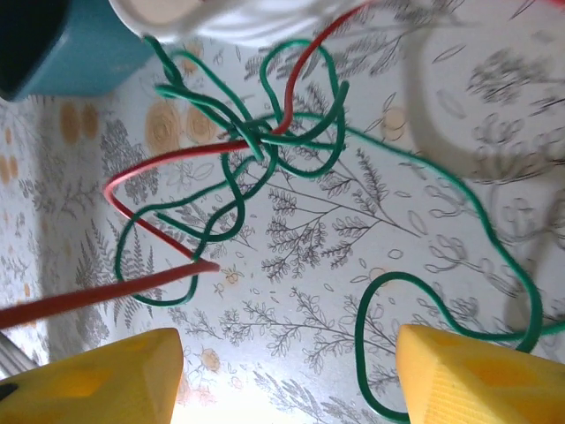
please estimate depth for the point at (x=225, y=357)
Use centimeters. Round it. 23 cm
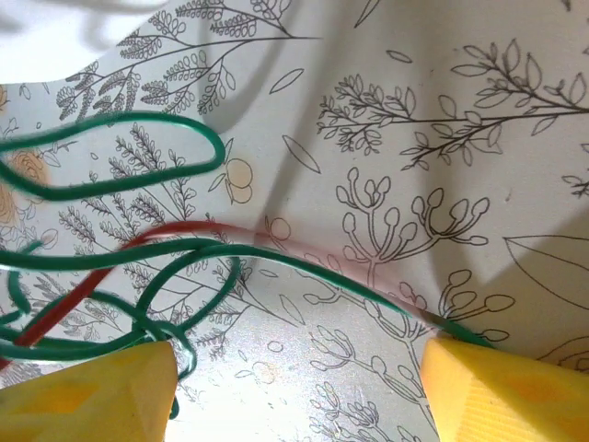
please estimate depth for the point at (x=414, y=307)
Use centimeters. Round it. 9 cm
